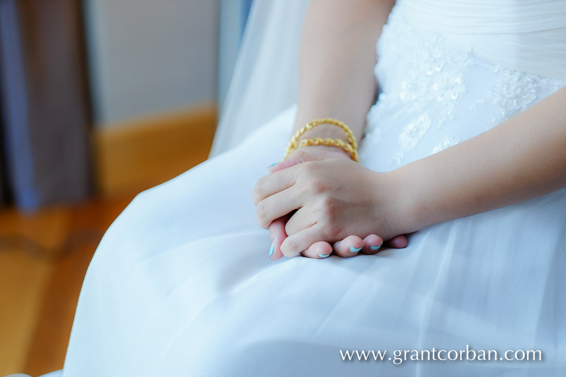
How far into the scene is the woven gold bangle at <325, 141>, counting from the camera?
Seen from the camera, the woven gold bangle at <325, 141> lies at a depth of 0.753 metres.
